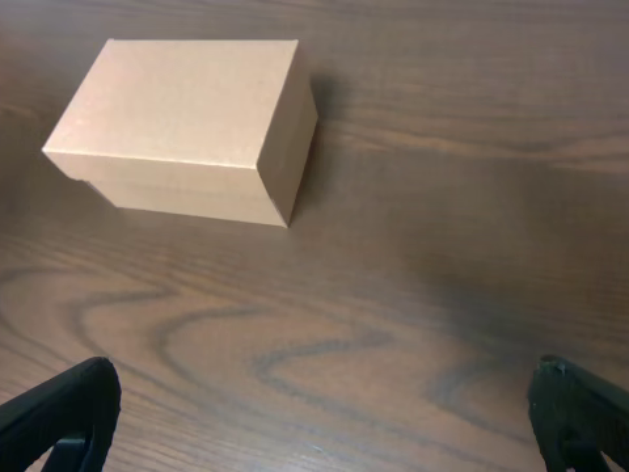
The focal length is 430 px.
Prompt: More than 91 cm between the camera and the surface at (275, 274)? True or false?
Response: false

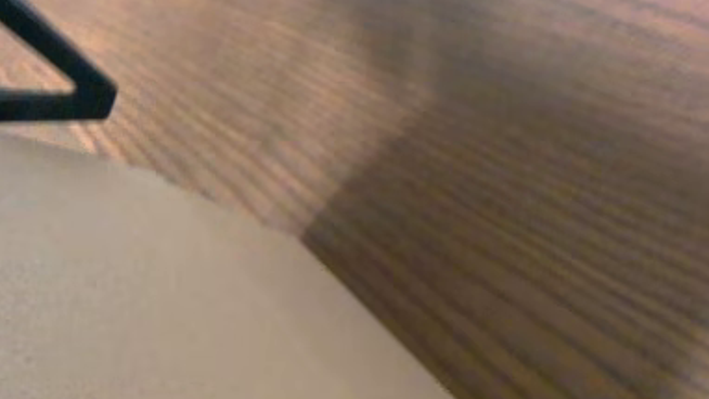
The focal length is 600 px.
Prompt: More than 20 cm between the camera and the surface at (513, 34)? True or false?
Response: true

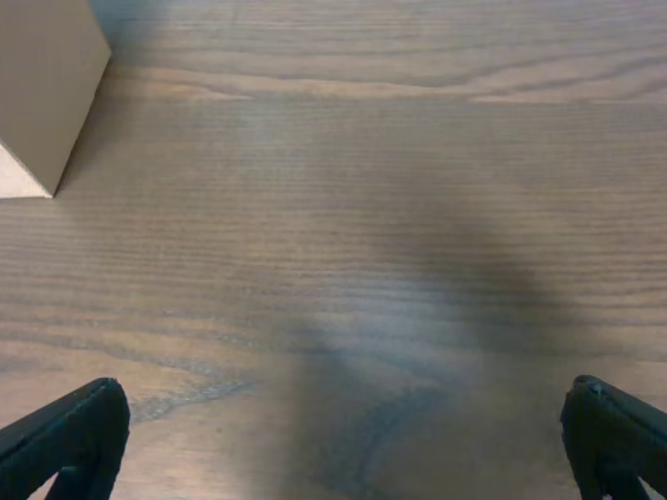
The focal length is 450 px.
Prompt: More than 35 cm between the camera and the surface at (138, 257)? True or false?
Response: false

